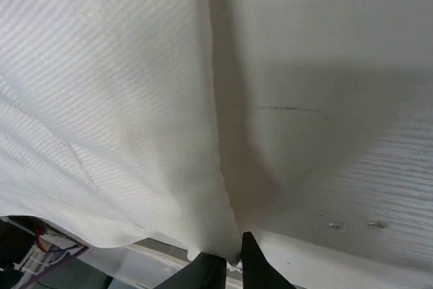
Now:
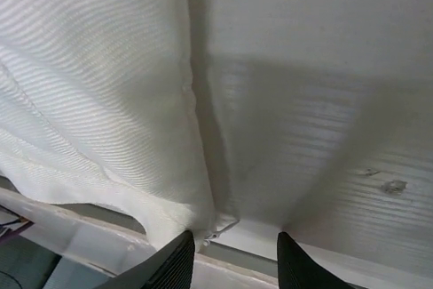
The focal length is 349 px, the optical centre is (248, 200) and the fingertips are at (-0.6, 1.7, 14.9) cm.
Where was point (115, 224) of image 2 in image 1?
[155, 250]
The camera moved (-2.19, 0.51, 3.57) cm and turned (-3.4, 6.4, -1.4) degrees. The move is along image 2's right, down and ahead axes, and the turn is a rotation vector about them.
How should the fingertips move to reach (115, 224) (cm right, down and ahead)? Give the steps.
Match in image 1: (155, 250)
Lens distortion: small
Corrected for the turn = (155, 250) rotated by (3.4, -6.4, 1.4) degrees = (112, 228)
Disparity in y = 228 - 224 = 4 px, too small to triangulate
Depth by eye: about 26.7 cm
Right of the camera = (x - centre x) * depth / focal length = (115 - 248) * 26.7 / 349 = -10.2 cm
Down from the camera = (y - centre y) * depth / focal length = (224 - 200) * 26.7 / 349 = 1.8 cm
Offset = (right, down, depth) - fingertips = (-10.2, 1.8, 26.7) - (-0.6, 1.7, 14.9) = (-9.6, 0.1, 11.8) cm
Between the fingers? no
